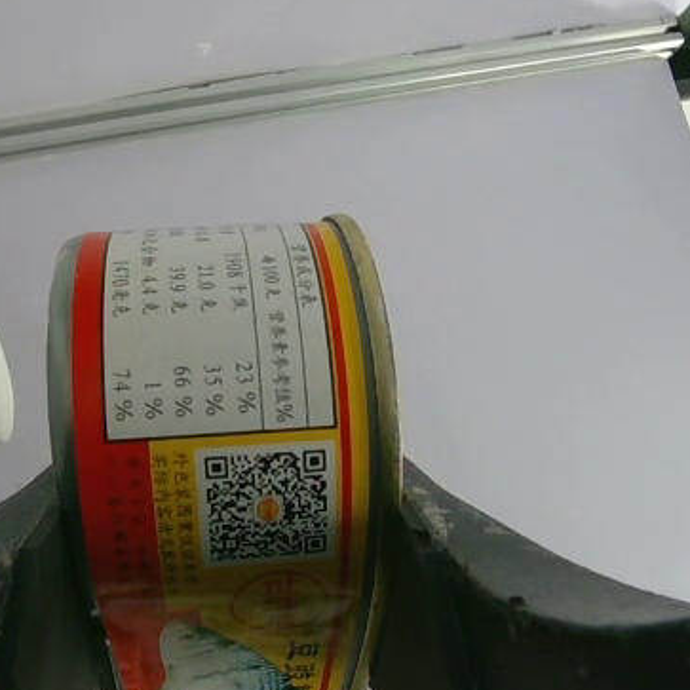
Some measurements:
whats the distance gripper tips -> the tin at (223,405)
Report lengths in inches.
2.0
